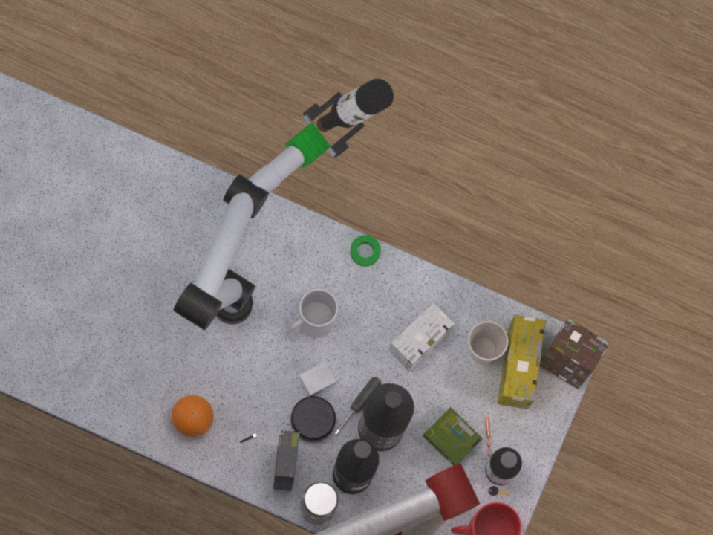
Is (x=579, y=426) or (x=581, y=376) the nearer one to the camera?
(x=581, y=376)

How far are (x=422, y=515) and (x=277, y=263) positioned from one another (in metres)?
0.86

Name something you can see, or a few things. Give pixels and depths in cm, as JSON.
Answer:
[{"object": "box", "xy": [286, 460], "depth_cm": 416.9}, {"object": "bottle", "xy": [355, 466], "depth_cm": 412.3}]

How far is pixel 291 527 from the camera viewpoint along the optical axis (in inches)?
197.88

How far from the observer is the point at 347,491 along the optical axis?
169.81 inches

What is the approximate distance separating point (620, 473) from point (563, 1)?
1113mm

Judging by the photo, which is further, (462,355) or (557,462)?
(557,462)

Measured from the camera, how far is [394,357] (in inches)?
173.45

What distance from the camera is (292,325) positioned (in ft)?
14.16

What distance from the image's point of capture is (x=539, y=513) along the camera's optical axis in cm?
506.7

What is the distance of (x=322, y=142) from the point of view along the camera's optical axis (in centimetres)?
429.5

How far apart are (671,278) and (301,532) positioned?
1.02 meters

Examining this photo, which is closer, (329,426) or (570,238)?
(329,426)

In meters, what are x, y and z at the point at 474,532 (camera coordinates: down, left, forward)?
(0.491, -0.220, 4.251)

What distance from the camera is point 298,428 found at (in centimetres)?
432.6

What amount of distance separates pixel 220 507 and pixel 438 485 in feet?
4.58

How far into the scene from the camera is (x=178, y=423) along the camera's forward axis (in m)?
4.29

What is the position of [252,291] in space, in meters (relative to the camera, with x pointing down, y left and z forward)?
(0.045, 0.195, 4.283)
